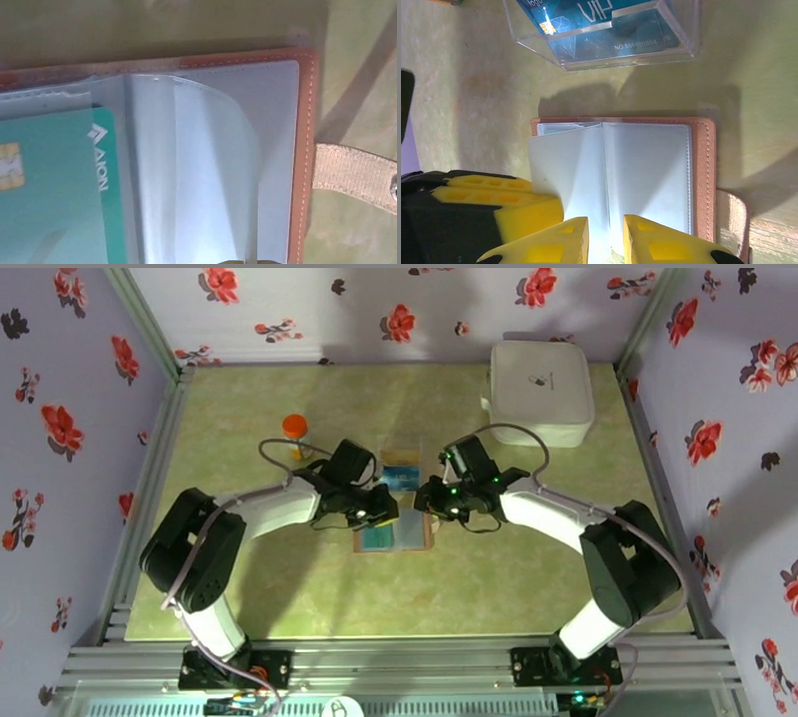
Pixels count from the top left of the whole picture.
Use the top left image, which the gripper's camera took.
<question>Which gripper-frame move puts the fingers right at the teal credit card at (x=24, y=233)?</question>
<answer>5.4cm left / 0.5cm up / 0.0cm forward.</answer>
